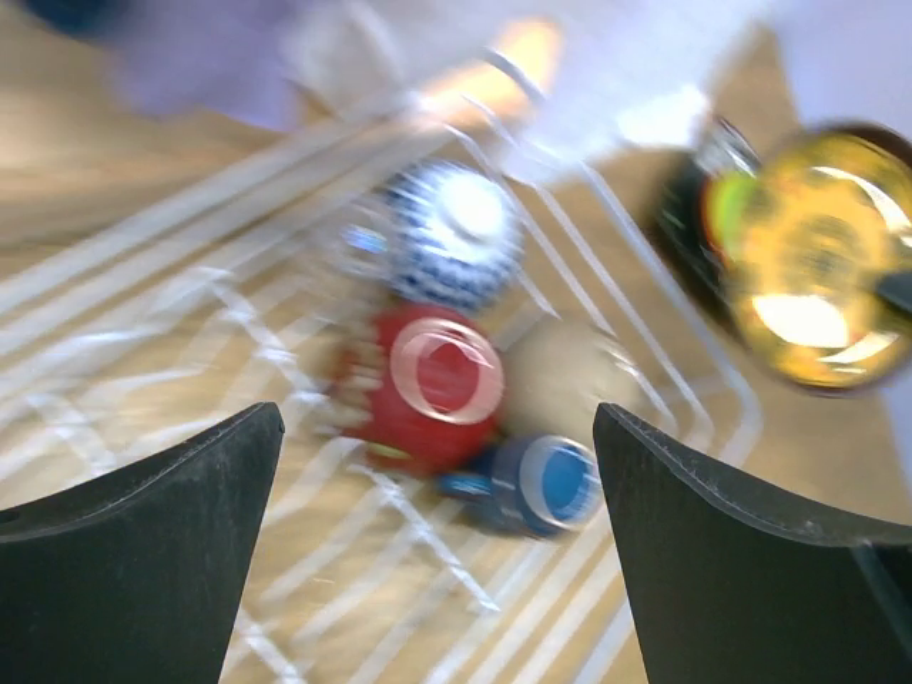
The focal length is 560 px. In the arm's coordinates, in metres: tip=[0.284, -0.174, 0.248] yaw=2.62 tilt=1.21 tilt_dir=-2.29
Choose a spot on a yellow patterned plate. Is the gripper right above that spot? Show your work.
Yellow patterned plate: at (824, 227)
Going straight down, the gripper lands at: (286, 473)
Gap right in the picture ≈ 0.251 m
Gap up in the picture ≈ 0.129 m
Picture right, in the arm's axes = (cos(yaw), sin(yaw)) = (cos(2.62), sin(2.62)) = (-0.867, 0.498)
Picture up, in the arm's axes = (-sin(yaw), cos(yaw)) = (-0.498, -0.867)
Move = gap right · picture right + gap up · picture up = 0.251 · (-0.867, 0.498) + 0.129 · (-0.498, -0.867) = (-0.282, 0.013) m
Goal = tip + move = (0.284, -0.174) + (-0.282, 0.013) = (0.002, -0.161) m
Distance to move = √((-0.282)² + 0.013²) = 0.282 m
Lined up (within 0.02 m)? 0.282 ≥ 0.02, so no
